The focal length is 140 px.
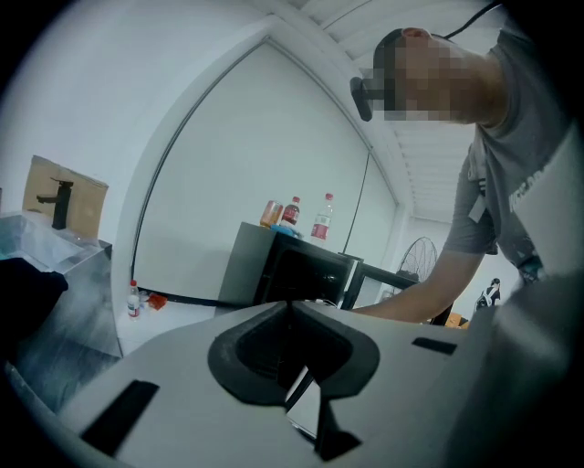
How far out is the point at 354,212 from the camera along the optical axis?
1.46m

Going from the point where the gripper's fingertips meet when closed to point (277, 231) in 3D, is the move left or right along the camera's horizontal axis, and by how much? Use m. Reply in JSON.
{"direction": "left", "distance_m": 0.036}

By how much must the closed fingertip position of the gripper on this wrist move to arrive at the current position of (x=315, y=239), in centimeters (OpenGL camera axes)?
(8.3, 3.5, -39.4)

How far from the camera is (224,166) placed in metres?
0.69

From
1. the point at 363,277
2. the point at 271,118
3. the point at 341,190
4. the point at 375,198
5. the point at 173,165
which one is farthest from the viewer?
the point at 375,198

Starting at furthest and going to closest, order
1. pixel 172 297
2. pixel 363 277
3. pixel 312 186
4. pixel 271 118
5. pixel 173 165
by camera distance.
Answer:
pixel 312 186
pixel 271 118
pixel 172 297
pixel 173 165
pixel 363 277

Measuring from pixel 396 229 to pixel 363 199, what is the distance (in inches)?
61.17

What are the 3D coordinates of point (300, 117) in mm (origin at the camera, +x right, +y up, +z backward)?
(78, 912, -889)

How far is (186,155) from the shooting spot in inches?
22.41

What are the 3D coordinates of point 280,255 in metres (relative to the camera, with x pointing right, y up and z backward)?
(-0.022, -0.047, -0.299)

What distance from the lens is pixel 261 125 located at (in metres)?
0.75

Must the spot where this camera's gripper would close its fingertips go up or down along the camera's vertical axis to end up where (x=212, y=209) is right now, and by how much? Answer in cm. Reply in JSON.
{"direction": "up", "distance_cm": 18.8}

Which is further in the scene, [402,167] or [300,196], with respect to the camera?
[402,167]

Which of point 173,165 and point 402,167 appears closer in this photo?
point 173,165

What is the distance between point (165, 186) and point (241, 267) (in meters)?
0.62

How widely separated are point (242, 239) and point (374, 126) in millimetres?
1859

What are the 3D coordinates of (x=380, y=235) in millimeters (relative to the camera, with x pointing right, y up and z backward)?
(1537, -24, -2106)

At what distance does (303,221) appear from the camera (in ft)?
3.47

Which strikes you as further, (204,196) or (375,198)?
(375,198)

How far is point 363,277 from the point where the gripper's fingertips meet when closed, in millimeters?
424

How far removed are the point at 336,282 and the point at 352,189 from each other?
1.22 metres

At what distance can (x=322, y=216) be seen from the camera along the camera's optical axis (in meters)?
0.51

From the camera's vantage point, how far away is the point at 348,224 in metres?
1.42

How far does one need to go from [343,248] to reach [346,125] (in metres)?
1.34

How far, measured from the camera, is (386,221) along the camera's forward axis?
2191 mm

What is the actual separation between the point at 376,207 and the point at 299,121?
159.4 centimetres

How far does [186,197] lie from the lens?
2.016 feet
